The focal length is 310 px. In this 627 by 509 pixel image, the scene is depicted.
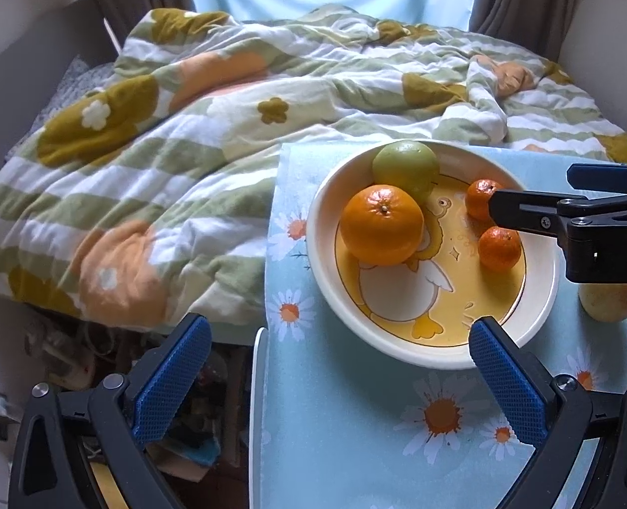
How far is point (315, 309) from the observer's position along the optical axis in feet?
0.727

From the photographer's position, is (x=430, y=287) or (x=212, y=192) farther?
(x=212, y=192)

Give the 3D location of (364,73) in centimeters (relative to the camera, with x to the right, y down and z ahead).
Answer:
(11.5, -43.3, 63.8)

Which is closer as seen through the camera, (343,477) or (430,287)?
(343,477)

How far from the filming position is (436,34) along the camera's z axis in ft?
2.612

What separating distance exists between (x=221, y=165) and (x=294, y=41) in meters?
0.427

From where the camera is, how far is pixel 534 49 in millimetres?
934

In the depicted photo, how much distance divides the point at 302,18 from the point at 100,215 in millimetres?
974

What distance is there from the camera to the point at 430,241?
0.772ft

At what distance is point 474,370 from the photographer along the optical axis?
0.613 feet

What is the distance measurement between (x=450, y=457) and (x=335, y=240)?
18.5 cm

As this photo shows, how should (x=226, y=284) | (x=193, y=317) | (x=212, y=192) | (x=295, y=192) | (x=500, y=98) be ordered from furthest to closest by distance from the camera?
(x=500, y=98) > (x=212, y=192) > (x=226, y=284) > (x=295, y=192) > (x=193, y=317)

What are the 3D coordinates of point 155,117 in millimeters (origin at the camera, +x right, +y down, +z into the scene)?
(-379, -307, 600)

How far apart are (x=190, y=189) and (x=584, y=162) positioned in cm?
66.8

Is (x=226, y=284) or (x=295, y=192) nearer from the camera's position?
(x=295, y=192)

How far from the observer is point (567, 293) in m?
0.203

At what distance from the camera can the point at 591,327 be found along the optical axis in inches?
7.22

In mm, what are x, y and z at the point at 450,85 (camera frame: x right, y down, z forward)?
(358, -445, 665)

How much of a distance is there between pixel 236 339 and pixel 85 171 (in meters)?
0.500

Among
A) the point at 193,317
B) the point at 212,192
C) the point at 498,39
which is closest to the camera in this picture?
the point at 193,317

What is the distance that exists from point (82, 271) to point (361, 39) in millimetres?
1005

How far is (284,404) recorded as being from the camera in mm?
187

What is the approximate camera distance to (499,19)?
86.5cm
